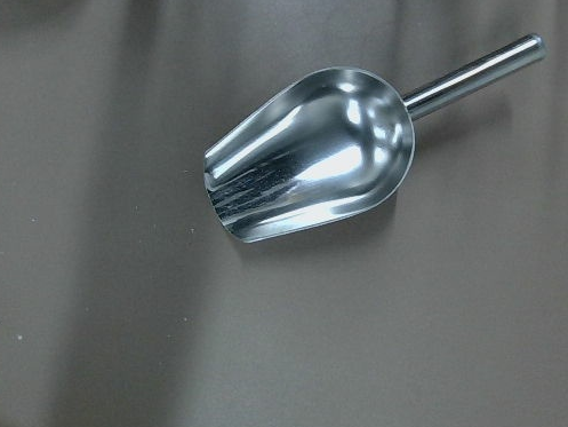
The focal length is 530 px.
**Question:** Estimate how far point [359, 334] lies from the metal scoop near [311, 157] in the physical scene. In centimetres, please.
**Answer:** Roughly 13.0 cm

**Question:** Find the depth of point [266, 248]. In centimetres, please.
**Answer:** Roughly 38.0 cm

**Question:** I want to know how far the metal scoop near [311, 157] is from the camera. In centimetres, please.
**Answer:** Roughly 35.8 cm

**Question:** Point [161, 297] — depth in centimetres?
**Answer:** Roughly 37.8 cm

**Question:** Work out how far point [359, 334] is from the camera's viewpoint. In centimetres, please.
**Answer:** Roughly 37.8 cm

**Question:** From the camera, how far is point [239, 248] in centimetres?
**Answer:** Roughly 38.0 cm

